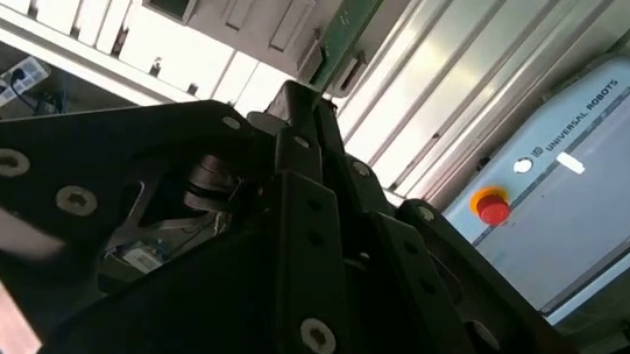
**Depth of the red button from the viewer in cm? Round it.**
44 centimetres

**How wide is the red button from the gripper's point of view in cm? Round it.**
3 centimetres

